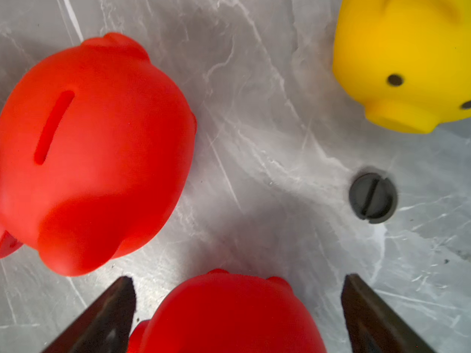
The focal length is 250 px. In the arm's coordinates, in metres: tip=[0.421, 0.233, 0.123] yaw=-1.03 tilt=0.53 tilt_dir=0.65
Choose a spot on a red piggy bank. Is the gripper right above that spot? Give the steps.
Red piggy bank: at (229, 323)
Spot straight below the gripper: (249, 223)
Offset right in the image ≈ -0.007 m
Offset up in the image ≈ -0.029 m
Image right, in the arm's axes = (cos(yaw), sin(yaw)) = (cos(-1.03), sin(-1.03)) = (0.515, -0.857)
Image up, in the arm's axes = (-sin(yaw), cos(yaw)) = (0.857, 0.515)
Move = offset right × image right + offset up × image up = -0.007 × (0.515, -0.857) + (-0.029) × (0.857, 0.515) = (-0.028, -0.009) m
Goal = tip + move = (0.421, 0.233) + (-0.028, -0.009) = (0.393, 0.224) m
Distance to move = √((-0.028)² + (-0.009)²) = 0.029 m
Lined up (within 0.02 m)? 0.029 ≥ 0.02, so no
